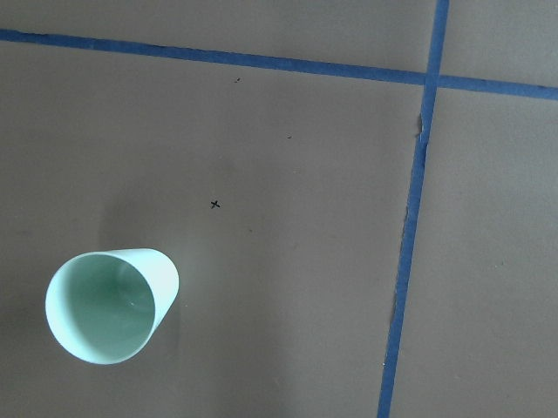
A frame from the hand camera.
Input: Next, the distance between point (355, 31) and point (279, 401). (in centimeters) Round it. Write numbers in words.
Output: Thirty-two centimetres
Input: From where this photo was taken, how far away is point (279, 401)? (in centimeters) Round it. Write numbers in words.
Output: Thirty-five centimetres
Input: In this picture, how far from the camera is point (271, 16)? (in centimeters) Round it. Write numbers in words.
Output: Thirty-three centimetres
Input: What distance separates point (460, 189) from the camera? (in centimeters) Round it. Write numbers in words.
Output: Thirty-three centimetres
Input: Q: distance between point (460, 189) and point (492, 371)? (in centimeters) Round it. Write numbers in words.
Output: Fifteen centimetres
Input: Depth of point (355, 31) from the viewer? (in centimeters) Round it. Write numbers in words.
Output: Thirty-three centimetres
